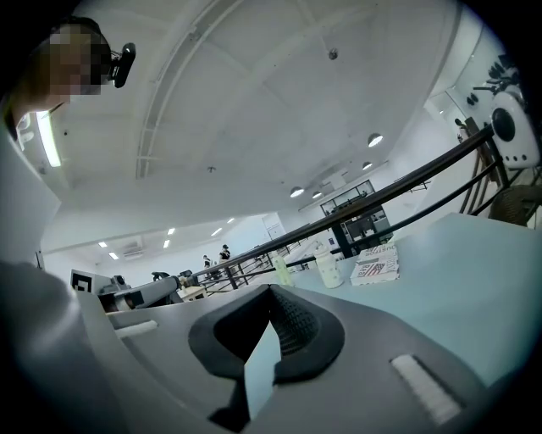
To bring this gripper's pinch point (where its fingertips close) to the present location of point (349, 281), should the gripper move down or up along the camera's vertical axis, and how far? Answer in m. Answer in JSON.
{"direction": "down", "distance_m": 0.201}

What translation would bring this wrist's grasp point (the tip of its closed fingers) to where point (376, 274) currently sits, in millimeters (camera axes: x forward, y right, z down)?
(233, 363, 130)

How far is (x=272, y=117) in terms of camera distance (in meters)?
2.639

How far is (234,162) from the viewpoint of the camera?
3627mm

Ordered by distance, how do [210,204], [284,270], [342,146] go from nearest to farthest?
[284,270] < [210,204] < [342,146]

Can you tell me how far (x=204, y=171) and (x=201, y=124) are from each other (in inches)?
59.89

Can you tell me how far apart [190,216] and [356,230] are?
8538mm

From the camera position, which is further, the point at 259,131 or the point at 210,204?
the point at 210,204

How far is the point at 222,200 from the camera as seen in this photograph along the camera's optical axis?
12.225 feet

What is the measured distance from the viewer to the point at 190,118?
183.2 cm

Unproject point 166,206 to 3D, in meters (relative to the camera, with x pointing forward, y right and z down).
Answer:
(2.532, -2.465, -0.316)

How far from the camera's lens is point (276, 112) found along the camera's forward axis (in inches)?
99.67

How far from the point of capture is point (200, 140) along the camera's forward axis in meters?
2.407

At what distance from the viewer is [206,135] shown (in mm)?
2369

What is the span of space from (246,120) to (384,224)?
8282 millimetres

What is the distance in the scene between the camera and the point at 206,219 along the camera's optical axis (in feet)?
10.707

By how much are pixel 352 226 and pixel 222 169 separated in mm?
7878

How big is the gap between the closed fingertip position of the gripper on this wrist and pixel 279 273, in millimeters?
606

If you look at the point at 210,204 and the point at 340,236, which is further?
the point at 210,204

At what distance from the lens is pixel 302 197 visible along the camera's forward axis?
6.837m

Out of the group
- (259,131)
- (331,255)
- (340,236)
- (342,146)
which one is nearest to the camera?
(331,255)

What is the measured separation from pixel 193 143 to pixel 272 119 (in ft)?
6.453

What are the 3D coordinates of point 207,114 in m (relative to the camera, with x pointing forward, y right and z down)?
(1.938, -1.244, -2.056)

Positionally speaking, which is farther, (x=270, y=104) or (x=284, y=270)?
(x=270, y=104)

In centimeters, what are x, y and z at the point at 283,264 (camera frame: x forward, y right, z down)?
(66.8, 6.8, 24.4)

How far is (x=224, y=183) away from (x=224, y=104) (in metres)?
2.319

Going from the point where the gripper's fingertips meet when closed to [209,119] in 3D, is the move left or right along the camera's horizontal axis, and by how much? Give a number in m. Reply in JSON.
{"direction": "left", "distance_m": 1.227}
